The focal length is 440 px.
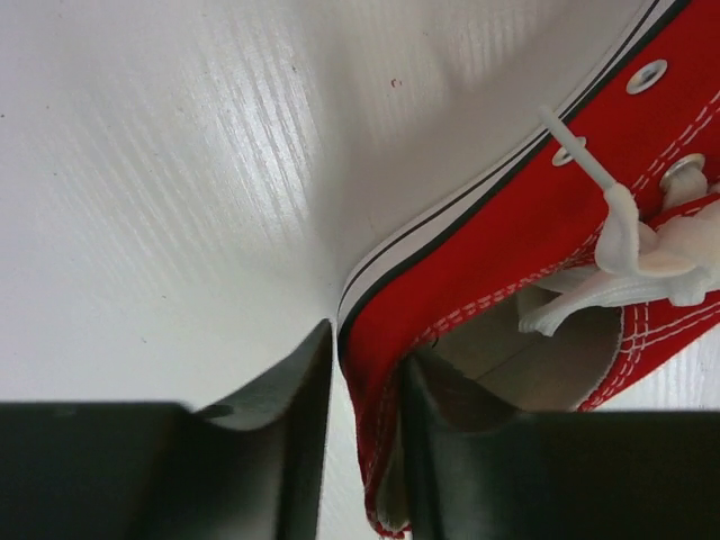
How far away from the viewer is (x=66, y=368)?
0.187 metres

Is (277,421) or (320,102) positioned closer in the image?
(277,421)

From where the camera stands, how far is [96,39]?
0.396 ft

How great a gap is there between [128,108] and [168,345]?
0.094 meters

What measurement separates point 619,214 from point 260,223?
108mm

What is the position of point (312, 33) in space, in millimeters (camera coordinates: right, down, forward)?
(-15, -66, 120)

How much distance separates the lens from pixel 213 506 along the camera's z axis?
4.6 centimetres

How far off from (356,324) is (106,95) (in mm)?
100

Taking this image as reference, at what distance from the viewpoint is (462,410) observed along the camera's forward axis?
74 mm

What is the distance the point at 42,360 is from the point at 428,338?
0.561ft

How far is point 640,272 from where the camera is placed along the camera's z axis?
8.9cm

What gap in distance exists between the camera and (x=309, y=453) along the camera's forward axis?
0.089 meters

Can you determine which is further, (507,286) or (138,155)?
(138,155)

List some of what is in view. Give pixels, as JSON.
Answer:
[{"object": "white laces", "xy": [642, 248]}]

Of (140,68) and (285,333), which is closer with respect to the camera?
(140,68)

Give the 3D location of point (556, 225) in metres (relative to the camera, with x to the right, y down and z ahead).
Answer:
(0.043, -0.011, 0.100)

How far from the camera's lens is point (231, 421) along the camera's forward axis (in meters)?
0.067

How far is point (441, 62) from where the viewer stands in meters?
0.124
